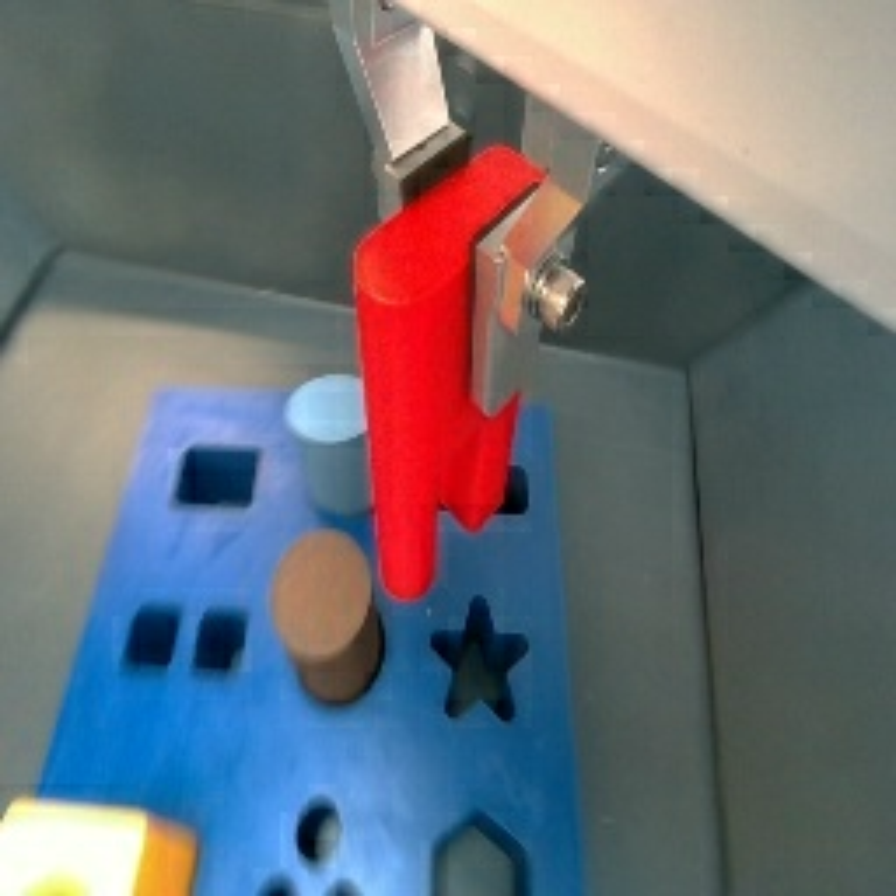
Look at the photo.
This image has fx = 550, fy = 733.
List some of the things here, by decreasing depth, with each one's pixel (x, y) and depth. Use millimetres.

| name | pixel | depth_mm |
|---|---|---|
| light blue cylinder | [327, 418] | 247 |
| blue shape sorting board | [183, 701] | 244 |
| brown cylinder | [323, 610] | 211 |

